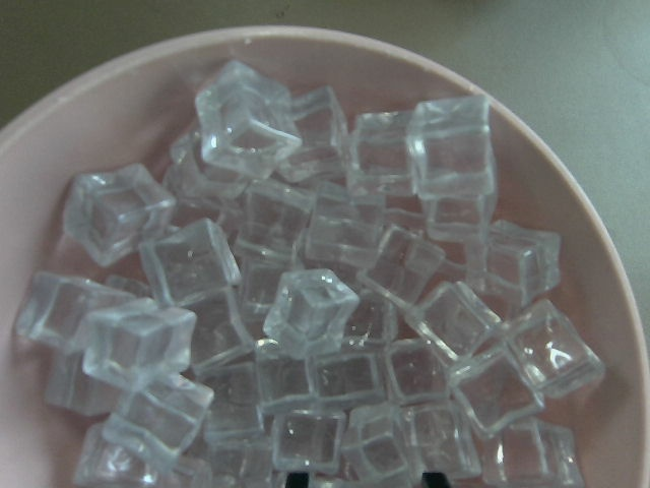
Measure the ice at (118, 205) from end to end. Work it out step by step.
Real size ~ 3.1 cm
Endpoints: (80, 242), (150, 175)
Size in the image = sqrt((150 - 80)**2 + (242 - 175)**2) = 97 px
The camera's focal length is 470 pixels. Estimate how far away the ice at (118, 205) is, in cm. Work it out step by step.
Distance = focal length * real size / size in the image = 470 * 3.1 / 97 = 15.0 cm
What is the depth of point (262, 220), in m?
0.165
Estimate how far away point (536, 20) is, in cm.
27.5
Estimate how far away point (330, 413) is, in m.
0.174
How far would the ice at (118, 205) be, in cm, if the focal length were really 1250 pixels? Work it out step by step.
Distance = focal length * real size / size in the image = 1250 * 3.1 / 97 = 39.9 cm
